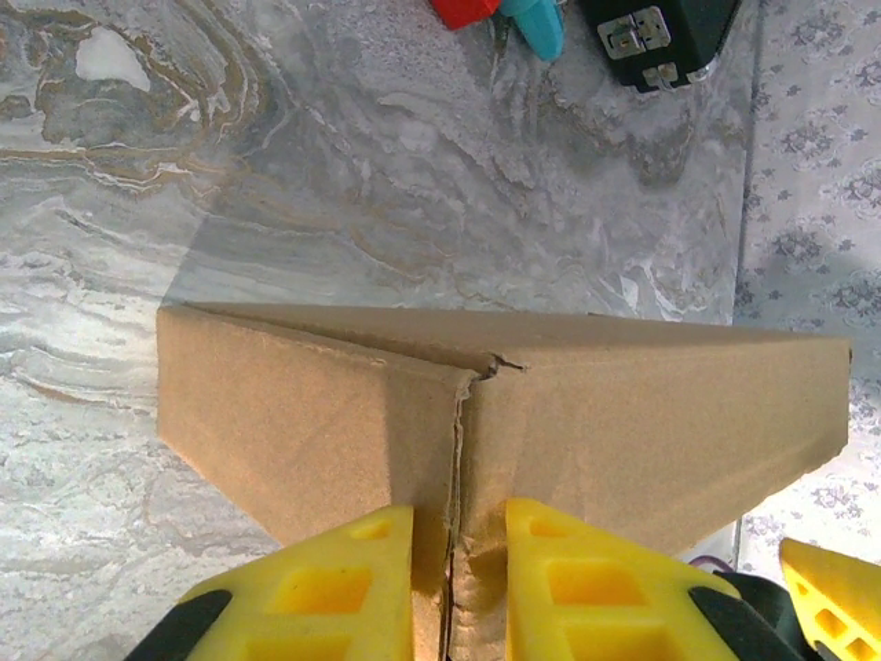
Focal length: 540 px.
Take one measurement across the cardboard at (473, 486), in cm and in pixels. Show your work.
Physical size ≈ 19.0 cm
Edges: (206, 478), (769, 495)
Apparent size = √((769 - 206)² + (495 - 478)²) = 563 px
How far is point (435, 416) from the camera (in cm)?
8.7
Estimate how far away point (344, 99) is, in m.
0.239
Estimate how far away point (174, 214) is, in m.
0.197
